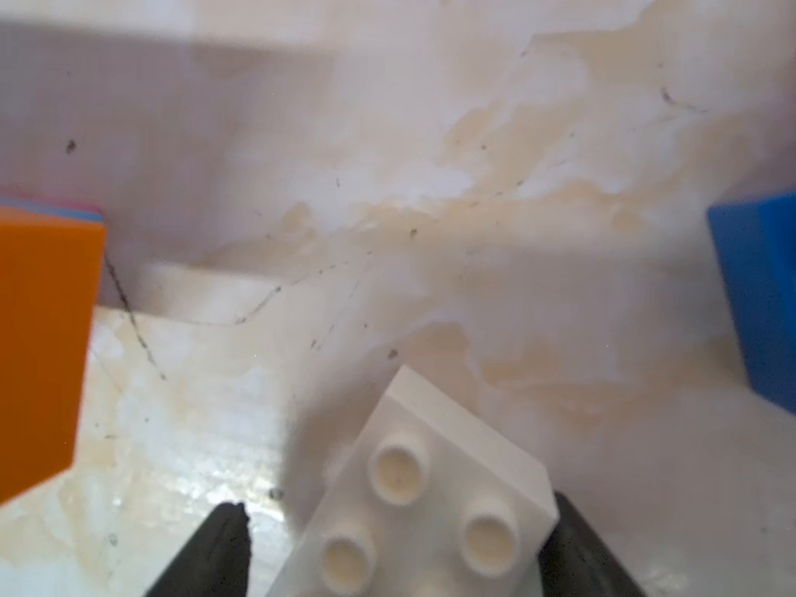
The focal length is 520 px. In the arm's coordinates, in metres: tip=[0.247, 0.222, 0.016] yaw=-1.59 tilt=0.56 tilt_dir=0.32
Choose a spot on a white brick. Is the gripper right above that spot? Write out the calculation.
White brick: at (415, 560)
Where the gripper would land: (396, 534)
Error right in the image ≈ 0.005 m
Error up in the image ≈ 0.003 m
Image right, in the arm's axes = (cos(yaw), sin(yaw)) = (cos(-1.59), sin(-1.59)) = (-0.019, -1.000)
Image up, in the arm's axes = (-sin(yaw), cos(yaw)) = (1.000, -0.019)
Move = error right × image right + error up × image up = 0.005 × (-0.019, -1.000) + 0.003 × (1.000, -0.019) = (0.003, -0.005) m
Goal = tip + move = (0.247, 0.222) + (0.003, -0.005) = (0.250, 0.217) m
Length of the move = √(0.003² + (-0.005)²) = 0.006 m
Lined up (within 0.02 m)? 0.006 < 0.02, so yes
